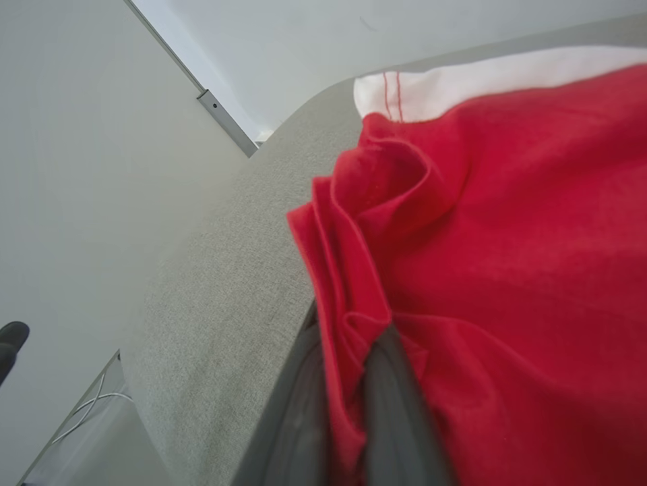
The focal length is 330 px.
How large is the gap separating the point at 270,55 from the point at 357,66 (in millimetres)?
221

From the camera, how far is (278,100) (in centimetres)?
77.8

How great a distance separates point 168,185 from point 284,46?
40.0 cm

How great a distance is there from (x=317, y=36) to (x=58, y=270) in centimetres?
66.5

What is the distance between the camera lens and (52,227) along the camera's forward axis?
67.5 centimetres

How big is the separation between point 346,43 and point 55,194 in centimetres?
61.1

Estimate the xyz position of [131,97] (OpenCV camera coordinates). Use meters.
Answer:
(-0.398, -0.304, 0.723)

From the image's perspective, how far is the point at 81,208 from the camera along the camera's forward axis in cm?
69.9

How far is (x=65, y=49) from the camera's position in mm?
645

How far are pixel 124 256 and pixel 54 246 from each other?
0.388ft

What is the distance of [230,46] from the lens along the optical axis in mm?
747

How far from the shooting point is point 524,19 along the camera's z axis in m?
0.36

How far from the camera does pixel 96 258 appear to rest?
0.72m

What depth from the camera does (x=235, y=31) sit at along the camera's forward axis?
0.70 metres

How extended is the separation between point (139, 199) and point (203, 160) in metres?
0.17

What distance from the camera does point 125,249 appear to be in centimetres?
75.1

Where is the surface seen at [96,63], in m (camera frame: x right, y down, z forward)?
(-0.445, -0.353, 0.678)

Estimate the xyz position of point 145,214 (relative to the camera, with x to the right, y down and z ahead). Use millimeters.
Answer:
(-388, -64, 769)
